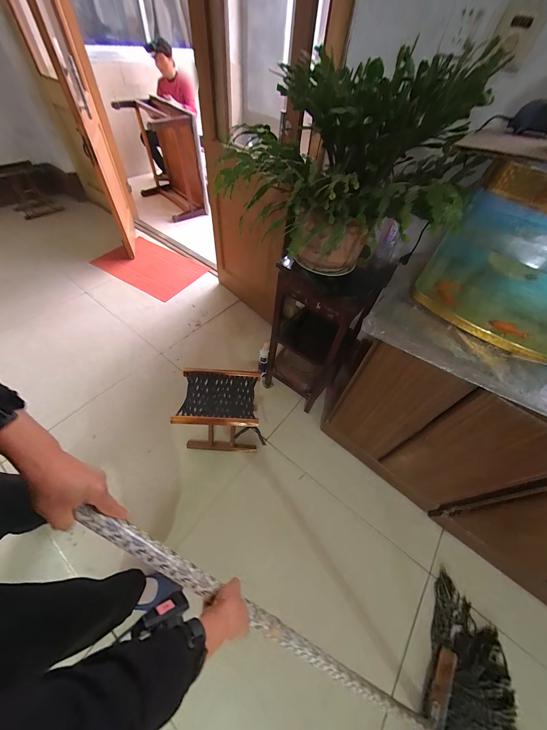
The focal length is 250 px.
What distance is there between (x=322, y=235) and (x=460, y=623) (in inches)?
54.97

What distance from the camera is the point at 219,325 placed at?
5.443ft

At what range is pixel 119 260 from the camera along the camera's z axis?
2013mm

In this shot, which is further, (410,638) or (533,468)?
(410,638)

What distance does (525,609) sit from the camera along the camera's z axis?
3.061ft

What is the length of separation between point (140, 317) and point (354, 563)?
5.833 feet

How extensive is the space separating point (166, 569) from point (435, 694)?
1.022 meters

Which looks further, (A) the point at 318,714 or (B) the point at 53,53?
(B) the point at 53,53

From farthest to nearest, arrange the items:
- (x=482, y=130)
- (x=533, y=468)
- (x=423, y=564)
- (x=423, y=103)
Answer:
(x=423, y=564)
(x=533, y=468)
(x=482, y=130)
(x=423, y=103)

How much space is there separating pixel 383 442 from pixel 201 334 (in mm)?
1188

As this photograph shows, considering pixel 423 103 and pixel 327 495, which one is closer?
pixel 423 103

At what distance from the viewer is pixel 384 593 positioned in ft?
3.116

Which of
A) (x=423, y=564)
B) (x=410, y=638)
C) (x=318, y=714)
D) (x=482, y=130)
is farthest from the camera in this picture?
(x=423, y=564)

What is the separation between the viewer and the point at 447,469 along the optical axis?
0.849 meters

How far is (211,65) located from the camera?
1.135 meters

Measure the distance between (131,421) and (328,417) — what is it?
0.966 meters

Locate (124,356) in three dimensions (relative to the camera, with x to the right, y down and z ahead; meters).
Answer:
(-0.888, -0.049, 1.505)

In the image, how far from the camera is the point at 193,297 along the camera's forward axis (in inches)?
70.95

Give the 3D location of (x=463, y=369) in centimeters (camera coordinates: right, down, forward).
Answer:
(44.1, 1.0, 58.5)

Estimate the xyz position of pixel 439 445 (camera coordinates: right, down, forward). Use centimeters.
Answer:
(54.2, 26.2, 82.4)

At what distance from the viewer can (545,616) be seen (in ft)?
3.030

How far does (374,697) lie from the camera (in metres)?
0.612

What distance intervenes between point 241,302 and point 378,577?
1667 mm
